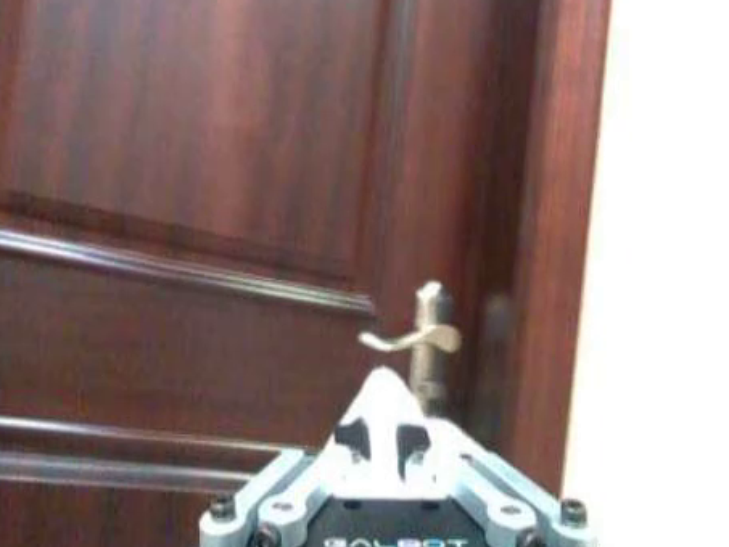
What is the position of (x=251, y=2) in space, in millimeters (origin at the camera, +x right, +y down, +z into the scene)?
(-126, -226, 580)

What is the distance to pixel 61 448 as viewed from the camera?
1.704 ft

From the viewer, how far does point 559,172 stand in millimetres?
581

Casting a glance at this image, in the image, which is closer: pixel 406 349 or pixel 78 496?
pixel 78 496

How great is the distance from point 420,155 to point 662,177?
29.3cm

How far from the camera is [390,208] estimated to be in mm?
638

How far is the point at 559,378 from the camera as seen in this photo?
0.580 m

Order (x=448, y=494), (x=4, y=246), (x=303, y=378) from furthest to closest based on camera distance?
(x=303, y=378) > (x=4, y=246) > (x=448, y=494)

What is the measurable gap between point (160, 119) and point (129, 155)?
4.2cm

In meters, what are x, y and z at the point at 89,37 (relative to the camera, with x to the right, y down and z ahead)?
(-0.281, -0.180, 0.525)

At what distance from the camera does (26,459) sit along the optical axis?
509 mm

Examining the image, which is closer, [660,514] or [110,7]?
[110,7]

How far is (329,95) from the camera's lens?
24.07 inches

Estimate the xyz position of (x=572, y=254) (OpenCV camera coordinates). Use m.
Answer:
(0.228, -0.015, 0.583)

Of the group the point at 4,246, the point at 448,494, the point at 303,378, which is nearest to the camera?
the point at 448,494

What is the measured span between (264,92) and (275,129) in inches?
1.30

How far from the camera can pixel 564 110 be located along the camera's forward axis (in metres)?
0.583

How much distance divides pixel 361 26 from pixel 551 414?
0.396 meters

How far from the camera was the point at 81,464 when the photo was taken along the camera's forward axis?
0.526m

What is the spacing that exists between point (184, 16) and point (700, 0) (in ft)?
2.038

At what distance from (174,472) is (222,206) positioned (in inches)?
8.67

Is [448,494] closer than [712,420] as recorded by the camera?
Yes

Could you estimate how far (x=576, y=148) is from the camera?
58.5 cm
